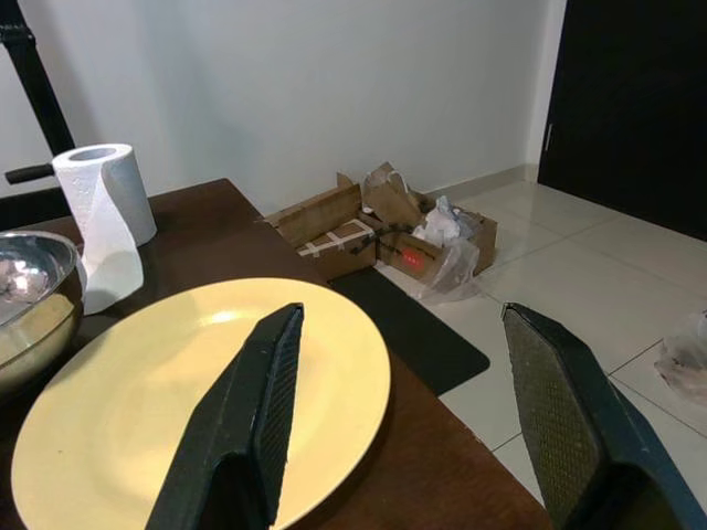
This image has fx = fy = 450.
From the camera, how far is the spot at pixel (250, 498)? I need it in meters. 0.068 m
Checking: how far is the plate at pixel (144, 398) from my camera right now? I need it in meters. 0.260 m
Let me know the depth of the spot at pixel (143, 232). I need it in meters. 0.458 m
please estimate depth for the spot at pixel (607, 489)
I need it in meters. 0.066 m
what is distance of the spot at pixel (22, 34) to the camera
I need it in meters. 0.919 m
What's the difference between how far the spot at pixel (112, 465) is and how far the spot at pixel (568, 509) is from the camera? I need it in meters. 0.146 m
The spot at pixel (126, 165) is how far from the camera? I need it in meters. 0.436 m
